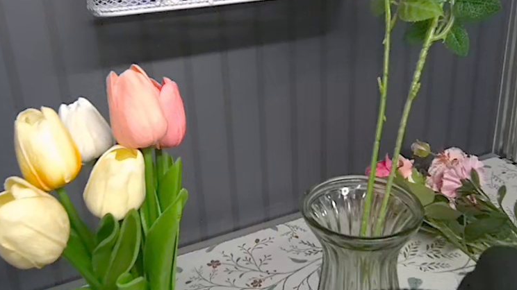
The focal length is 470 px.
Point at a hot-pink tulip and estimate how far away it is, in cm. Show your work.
Location: (138, 120)
Endpoints: (126, 71), (145, 147)
Apparent size = √((145 − 126)² + (147 − 71)²) = 78 px
Actual size ≈ 4.3 cm
Depth = focal length × actual size / apparent size = 470 × 4.3 / 78 = 25.9 cm
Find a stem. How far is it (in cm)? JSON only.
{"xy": [365, 221], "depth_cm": 40.6}
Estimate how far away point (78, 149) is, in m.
0.281
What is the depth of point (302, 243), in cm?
70.9
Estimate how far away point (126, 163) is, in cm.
26.8
